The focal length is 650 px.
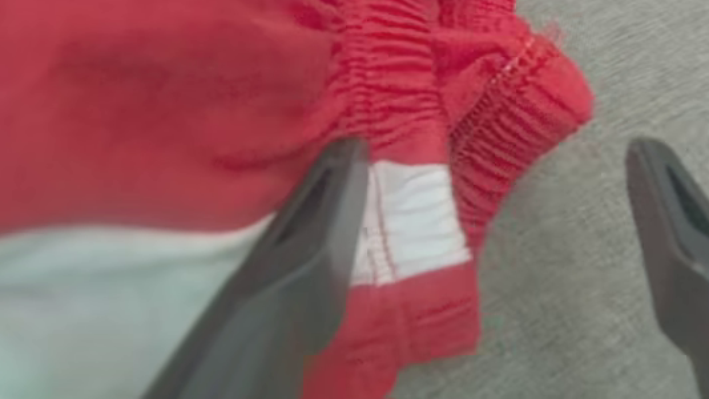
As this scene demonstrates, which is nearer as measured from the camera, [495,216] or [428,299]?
[428,299]

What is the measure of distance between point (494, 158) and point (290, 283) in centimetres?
6.1

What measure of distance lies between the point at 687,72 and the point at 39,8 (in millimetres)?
147

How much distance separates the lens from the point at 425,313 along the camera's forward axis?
10.9cm

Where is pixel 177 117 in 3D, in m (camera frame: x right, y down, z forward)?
(-0.022, -0.011, 0.086)

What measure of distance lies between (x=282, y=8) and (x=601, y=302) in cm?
8.7

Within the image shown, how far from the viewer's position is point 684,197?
0.277 feet

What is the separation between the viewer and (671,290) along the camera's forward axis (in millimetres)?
80

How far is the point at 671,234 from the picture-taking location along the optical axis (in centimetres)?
7.9

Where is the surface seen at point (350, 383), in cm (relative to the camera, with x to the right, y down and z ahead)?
(0.0, 3.0, 10.9)

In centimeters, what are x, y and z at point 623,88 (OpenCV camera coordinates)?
(6.8, -2.8, 15.3)

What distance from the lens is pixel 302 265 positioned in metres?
0.081

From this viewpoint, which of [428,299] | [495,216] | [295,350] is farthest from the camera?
[495,216]

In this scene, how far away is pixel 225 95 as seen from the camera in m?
0.089

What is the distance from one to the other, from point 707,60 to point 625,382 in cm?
9.1

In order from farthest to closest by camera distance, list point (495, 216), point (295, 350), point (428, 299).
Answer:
point (495, 216)
point (428, 299)
point (295, 350)

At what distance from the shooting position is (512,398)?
0.403 feet

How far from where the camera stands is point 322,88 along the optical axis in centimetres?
10.1

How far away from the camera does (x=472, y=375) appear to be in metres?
0.124

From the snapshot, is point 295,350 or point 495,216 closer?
point 295,350

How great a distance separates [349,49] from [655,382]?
88mm

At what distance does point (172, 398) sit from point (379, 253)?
45mm
